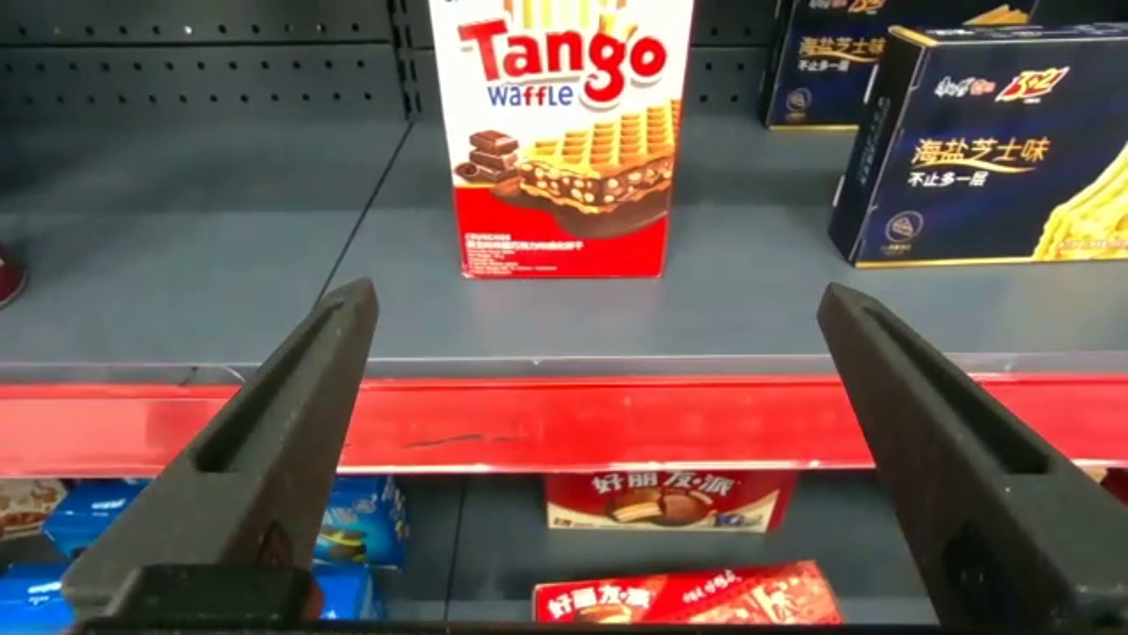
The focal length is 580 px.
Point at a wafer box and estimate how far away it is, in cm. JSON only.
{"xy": [561, 69], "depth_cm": 22.0}
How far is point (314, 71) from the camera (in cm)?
48.6
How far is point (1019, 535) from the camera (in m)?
0.07
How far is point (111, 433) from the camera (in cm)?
23.7
